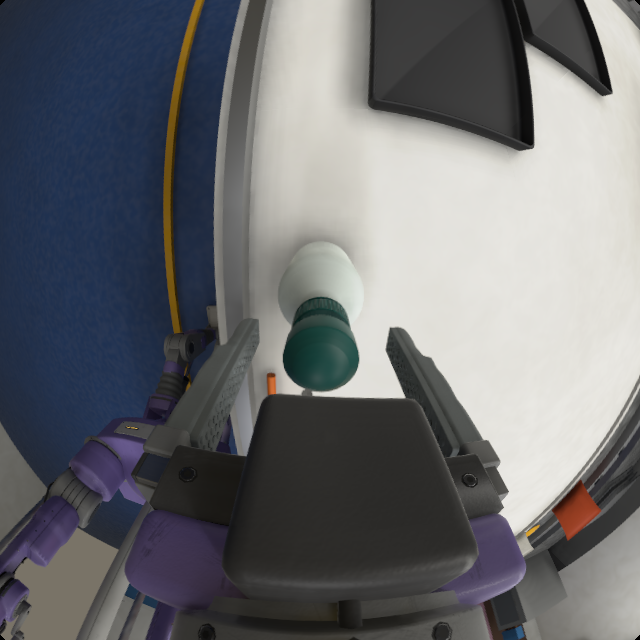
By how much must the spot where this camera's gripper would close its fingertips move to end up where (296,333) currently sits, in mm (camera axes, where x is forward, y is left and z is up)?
(-56, 12, 4)

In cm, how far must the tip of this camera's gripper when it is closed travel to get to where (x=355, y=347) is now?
5.6

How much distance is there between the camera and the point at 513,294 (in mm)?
294

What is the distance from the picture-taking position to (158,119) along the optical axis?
879 millimetres

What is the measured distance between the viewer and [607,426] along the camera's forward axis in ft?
1.451

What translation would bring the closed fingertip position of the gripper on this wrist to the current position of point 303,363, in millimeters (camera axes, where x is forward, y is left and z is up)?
(-59, 9, -8)

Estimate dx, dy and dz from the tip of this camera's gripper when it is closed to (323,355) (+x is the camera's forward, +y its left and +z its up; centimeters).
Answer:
(-6.1, 0.1, -0.5)

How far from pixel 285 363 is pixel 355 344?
31 mm

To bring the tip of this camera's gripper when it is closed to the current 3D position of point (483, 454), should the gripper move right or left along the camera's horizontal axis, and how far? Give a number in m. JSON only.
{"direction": "right", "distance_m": 0.050}

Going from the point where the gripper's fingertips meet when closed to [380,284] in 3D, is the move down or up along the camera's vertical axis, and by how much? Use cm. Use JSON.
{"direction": "up", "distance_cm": 4.9}

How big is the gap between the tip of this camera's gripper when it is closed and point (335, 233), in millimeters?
144

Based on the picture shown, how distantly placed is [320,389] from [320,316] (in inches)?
1.28

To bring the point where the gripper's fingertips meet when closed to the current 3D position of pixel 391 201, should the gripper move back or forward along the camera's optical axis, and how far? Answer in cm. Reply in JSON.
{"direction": "forward", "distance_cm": 8.9}

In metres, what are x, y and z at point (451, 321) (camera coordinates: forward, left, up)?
(0.309, -0.163, -0.002)

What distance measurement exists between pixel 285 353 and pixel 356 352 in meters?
0.030

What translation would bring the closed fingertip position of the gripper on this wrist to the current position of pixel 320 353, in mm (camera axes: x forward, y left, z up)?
(-61, 2, -4)

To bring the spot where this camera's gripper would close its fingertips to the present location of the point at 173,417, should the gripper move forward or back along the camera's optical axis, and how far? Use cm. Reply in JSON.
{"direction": "back", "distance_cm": 9.0}

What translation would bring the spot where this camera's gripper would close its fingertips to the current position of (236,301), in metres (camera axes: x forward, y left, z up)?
(0.103, 0.089, 0.029)

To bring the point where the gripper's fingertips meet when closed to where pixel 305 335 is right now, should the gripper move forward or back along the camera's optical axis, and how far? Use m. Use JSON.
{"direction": "back", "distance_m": 0.058}

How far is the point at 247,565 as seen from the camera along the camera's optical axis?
2.0 cm
